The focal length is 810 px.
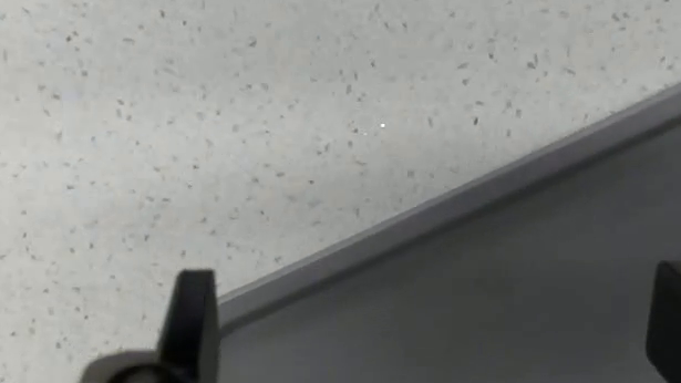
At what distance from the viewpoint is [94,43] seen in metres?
0.314

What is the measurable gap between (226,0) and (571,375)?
8.43 inches

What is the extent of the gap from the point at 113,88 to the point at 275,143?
0.068 m

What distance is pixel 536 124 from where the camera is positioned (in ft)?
1.077

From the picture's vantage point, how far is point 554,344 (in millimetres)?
350

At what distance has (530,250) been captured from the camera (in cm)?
33.9

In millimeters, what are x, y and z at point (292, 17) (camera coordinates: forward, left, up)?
(314, 19, 68)

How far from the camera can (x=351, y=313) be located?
1.128 ft

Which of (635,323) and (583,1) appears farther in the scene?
(635,323)

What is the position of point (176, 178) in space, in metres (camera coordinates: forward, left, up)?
(0.329, 0.068, 0.005)

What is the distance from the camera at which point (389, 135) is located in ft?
1.074

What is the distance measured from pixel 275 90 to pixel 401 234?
0.076 m

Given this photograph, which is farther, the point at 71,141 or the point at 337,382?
the point at 337,382

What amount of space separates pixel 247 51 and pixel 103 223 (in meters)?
0.094

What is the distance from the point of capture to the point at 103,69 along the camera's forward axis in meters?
0.316

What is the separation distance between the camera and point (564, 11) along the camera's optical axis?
317 mm

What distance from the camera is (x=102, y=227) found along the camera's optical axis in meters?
0.333

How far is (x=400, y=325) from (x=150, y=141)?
0.429 feet

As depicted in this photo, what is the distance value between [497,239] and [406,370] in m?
0.069

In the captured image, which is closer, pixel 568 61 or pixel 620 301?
pixel 568 61

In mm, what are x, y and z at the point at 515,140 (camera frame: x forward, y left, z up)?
(330, -69, 21)
